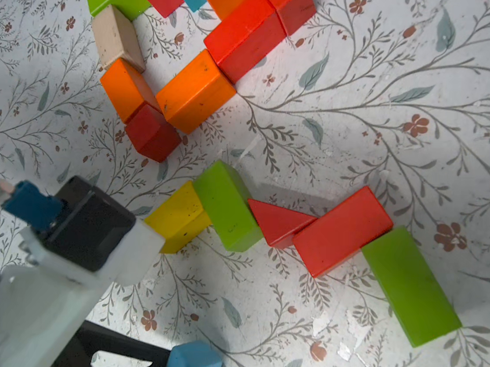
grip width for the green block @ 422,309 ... 1.1 in
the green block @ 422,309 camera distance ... 6.6 in
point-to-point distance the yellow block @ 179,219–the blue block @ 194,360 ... 3.9 in
